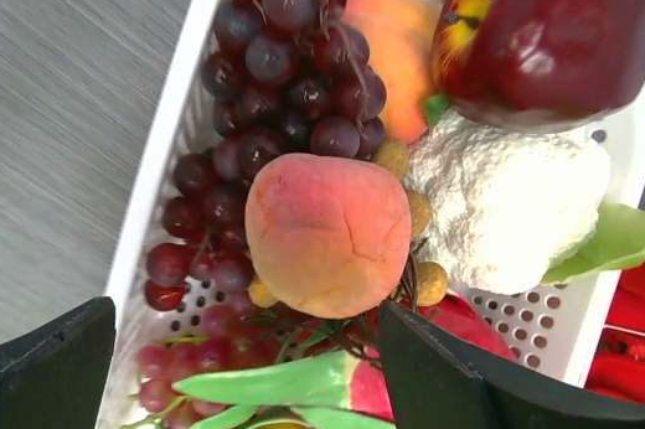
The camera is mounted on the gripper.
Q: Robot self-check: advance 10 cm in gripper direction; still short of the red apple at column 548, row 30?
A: No
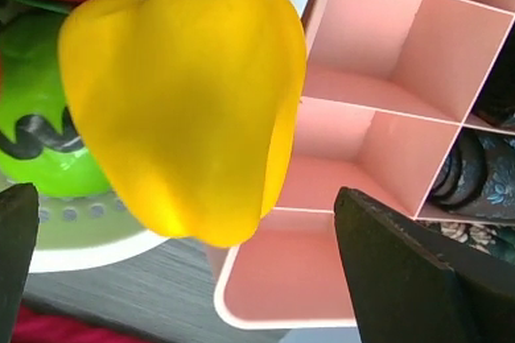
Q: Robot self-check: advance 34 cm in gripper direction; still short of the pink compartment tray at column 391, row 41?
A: No
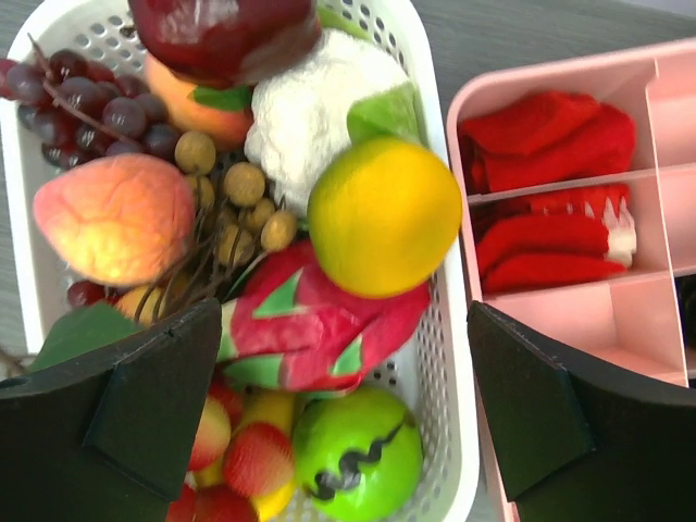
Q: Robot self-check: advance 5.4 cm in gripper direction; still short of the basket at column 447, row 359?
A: No
